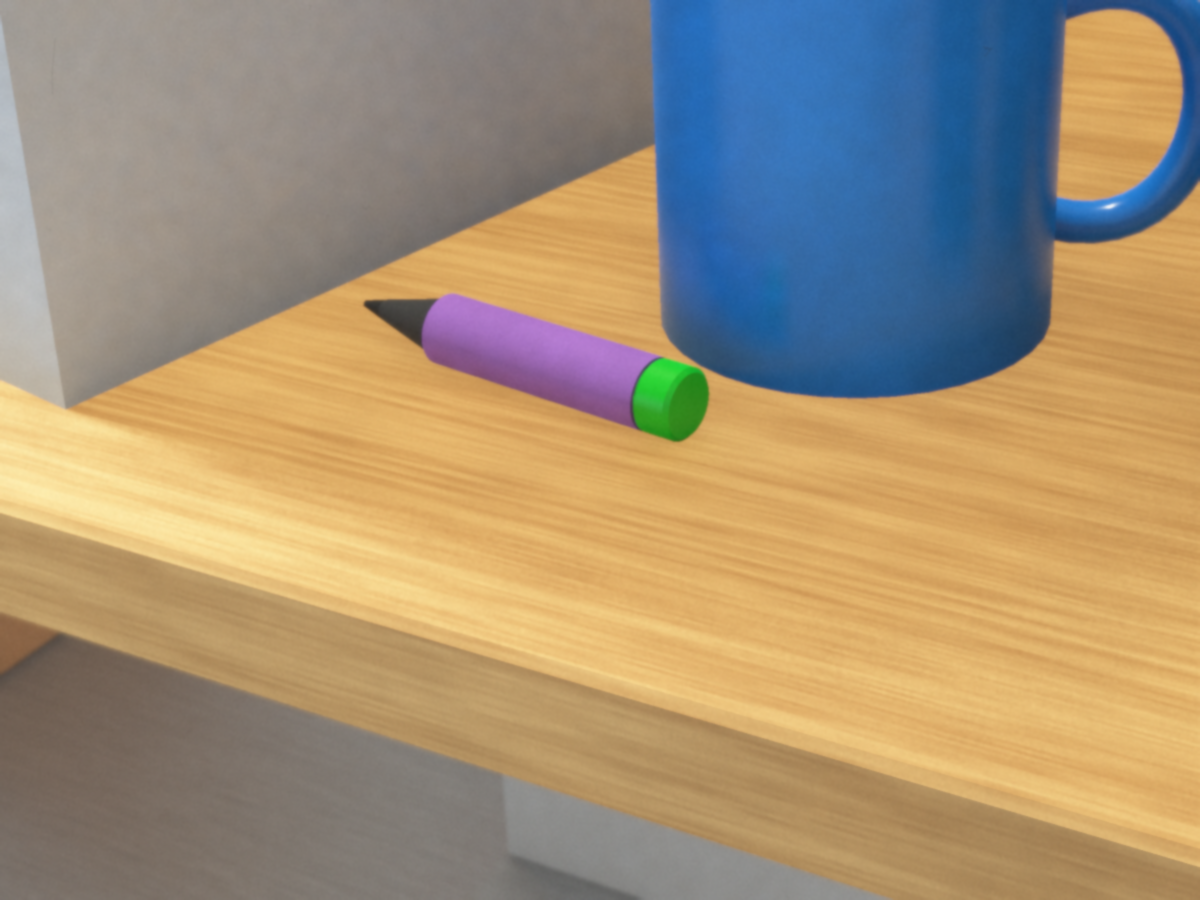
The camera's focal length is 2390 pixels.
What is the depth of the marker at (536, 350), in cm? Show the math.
True size ≈ 1.6 cm
Edges: (524, 392), (545, 321)
Size in the image = sqrt((545 - 524)^2 + (392 - 321)^2) = 74 px
Depth = focal length * true size / size in the image = 2390 * 1.6 / 74 = 51.7 cm
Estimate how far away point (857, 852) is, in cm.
41.9
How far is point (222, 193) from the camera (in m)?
0.556
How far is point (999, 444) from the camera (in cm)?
50.6
